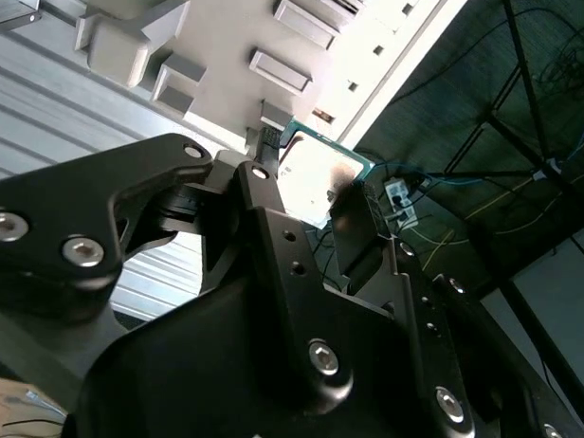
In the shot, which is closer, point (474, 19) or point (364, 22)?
point (364, 22)

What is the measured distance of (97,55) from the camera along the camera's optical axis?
0.208 meters

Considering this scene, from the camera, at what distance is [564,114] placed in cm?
125.9

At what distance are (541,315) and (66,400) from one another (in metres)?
1.386

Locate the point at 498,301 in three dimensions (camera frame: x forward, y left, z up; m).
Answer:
(1.621, -0.889, -0.354)

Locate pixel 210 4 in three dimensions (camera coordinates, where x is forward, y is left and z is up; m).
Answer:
(0.315, 0.069, 0.183)

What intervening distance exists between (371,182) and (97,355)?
140.4 cm

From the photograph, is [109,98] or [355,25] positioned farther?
[109,98]

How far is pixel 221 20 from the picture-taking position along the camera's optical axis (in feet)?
1.057

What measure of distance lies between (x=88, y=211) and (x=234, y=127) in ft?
1.070

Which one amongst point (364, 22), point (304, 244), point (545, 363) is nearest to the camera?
point (304, 244)

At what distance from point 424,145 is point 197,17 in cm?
113.9

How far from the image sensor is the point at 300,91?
34.9cm

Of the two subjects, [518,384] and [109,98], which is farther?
[109,98]

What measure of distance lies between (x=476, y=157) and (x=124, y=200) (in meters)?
1.425

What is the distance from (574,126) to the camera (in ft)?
4.227

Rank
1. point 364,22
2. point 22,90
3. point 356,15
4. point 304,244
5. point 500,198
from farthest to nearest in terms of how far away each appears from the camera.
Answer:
point 500,198
point 22,90
point 364,22
point 356,15
point 304,244

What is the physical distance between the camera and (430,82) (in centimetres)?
118.7

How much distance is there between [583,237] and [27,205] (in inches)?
55.12

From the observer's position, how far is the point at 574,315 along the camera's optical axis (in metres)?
1.084

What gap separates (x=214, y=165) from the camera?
0.118m

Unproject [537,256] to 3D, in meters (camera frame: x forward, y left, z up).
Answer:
(1.224, -0.799, -0.122)

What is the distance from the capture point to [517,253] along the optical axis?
1628 millimetres
